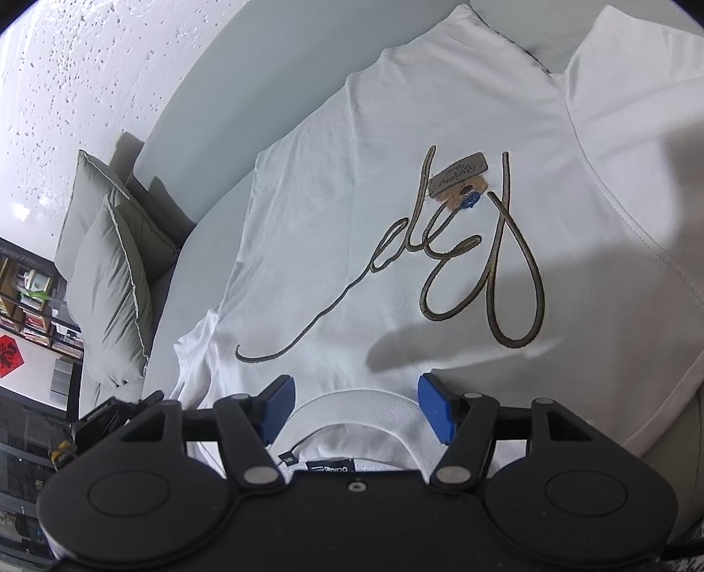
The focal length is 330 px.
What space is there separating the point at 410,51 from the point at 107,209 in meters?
0.79

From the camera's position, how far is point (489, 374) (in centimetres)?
14.2

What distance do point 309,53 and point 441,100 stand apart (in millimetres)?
314

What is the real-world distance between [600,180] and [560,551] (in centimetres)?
17.9

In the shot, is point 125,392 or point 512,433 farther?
point 125,392

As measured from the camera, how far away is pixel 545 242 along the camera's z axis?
0.488 feet

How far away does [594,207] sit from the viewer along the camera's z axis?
0.14m

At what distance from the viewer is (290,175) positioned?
1.392ft

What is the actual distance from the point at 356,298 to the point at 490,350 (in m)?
0.11

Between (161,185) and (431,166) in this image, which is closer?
(431,166)

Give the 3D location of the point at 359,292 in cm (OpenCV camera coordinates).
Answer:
(-0.4, -1.1, 23.2)

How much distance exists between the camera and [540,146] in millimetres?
174

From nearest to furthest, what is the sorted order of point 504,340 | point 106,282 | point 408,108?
point 504,340 → point 408,108 → point 106,282

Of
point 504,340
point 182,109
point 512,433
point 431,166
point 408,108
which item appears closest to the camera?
point 512,433

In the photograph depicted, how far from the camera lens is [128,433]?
6.4 centimetres

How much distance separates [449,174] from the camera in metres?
0.22

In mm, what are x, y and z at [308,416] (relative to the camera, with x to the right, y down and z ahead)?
(-36, 69, 201)

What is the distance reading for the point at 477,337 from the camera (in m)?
0.15

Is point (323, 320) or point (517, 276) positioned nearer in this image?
point (517, 276)

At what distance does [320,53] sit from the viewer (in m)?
0.41

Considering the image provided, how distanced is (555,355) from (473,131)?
0.19m

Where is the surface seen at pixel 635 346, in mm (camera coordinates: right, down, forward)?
(113, 16, 101)

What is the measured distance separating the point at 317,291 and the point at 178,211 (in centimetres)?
72.0
